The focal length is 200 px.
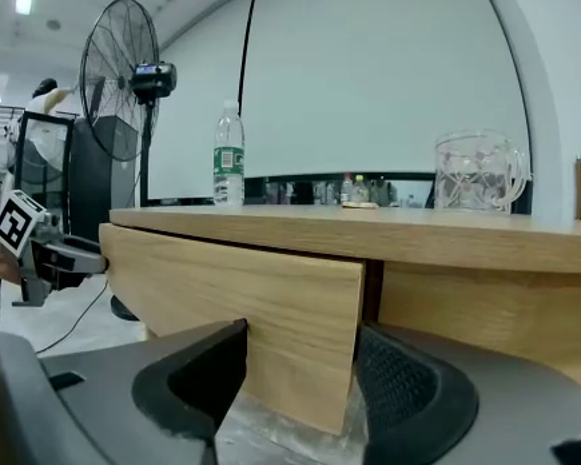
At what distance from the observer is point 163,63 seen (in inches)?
26.27

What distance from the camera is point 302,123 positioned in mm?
1099

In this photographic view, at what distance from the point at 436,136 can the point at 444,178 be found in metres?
0.890

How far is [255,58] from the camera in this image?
1.195 meters

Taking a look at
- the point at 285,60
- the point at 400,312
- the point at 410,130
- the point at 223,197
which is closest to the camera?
the point at 400,312

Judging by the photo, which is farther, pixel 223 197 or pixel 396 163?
pixel 396 163

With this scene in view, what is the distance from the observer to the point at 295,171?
3.801ft

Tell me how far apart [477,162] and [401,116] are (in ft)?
3.078

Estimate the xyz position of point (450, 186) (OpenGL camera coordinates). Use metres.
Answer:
(0.166, 0.048, -0.172)

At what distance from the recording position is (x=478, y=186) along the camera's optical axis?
5.76 inches

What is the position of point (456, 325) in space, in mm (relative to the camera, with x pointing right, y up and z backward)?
(88, -51, -84)

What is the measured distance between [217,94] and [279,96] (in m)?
0.640

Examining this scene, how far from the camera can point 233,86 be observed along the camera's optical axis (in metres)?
1.314

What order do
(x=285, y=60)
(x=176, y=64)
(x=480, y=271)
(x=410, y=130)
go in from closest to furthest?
1. (x=480, y=271)
2. (x=410, y=130)
3. (x=285, y=60)
4. (x=176, y=64)

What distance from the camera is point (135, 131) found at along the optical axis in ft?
4.174

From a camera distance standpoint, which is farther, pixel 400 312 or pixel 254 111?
pixel 254 111

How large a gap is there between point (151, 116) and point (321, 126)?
87.1 cm

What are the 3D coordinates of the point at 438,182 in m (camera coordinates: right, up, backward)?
(0.168, 0.057, -0.193)

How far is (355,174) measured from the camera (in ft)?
3.251

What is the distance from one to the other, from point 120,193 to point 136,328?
1.039 meters

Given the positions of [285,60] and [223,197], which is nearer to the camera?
[223,197]

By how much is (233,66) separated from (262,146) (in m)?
0.802

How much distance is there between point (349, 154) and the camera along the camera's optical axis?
0.997 meters
